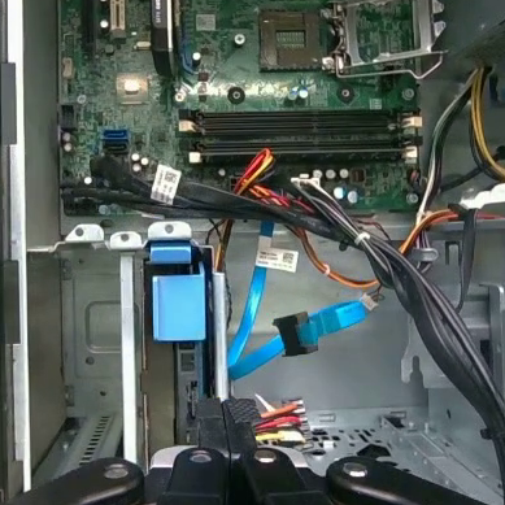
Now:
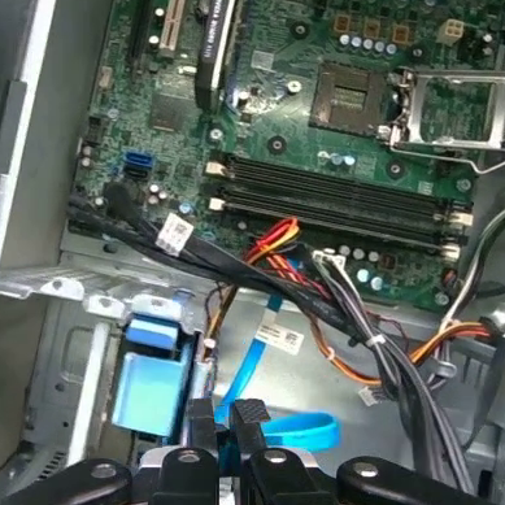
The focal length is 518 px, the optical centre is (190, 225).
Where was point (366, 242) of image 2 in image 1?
[335, 162]
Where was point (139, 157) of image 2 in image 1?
[115, 133]
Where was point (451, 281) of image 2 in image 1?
[416, 179]
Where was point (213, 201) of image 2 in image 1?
[192, 155]
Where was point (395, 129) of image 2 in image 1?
[337, 57]
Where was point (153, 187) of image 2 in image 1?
[134, 156]
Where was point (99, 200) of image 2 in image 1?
[87, 179]
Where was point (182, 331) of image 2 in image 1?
[195, 247]
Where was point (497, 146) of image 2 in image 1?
[428, 50]
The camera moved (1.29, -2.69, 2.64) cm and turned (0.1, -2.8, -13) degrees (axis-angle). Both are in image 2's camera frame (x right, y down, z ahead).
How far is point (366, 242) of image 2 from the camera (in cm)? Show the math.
Match in image 1: (335, 162)
Lens distortion: small
With the camera's turn undone = (335, 162) rotated by (-0.1, 2.8, 13) degrees = (373, 200)
Shift in y = 200 - 242 = -42 px
Pixels from centre = 200 - 225 = -25 px
Depth = (focal length × move down - pixels from centre × move ahead) / shift = (518 × (-2.69) - (-25) × 2.64) / (-42) = (-1393.42 - (-66)) / (-42) = -1327.42 / (-42) = 31.6 cm
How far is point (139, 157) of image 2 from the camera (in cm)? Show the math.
Match in image 1: (115, 133)
Lens distortion: small
With the camera's turn undone = (115, 133) rotated by (-0.1, 2.8, 13) degrees = (163, 123)
Shift in y = 123 - 157 = -34 px
Pixels from centre = 123 - 225 = -102 px
Depth = (focal length × move down - pixels from centre × move ahead) / shift = (518 × (-2.69) - (-102) × 2.64) / (-34) = (-1393.42 - (-269.28)) / (-34) = -1124.14 / (-34) = 33.1 cm
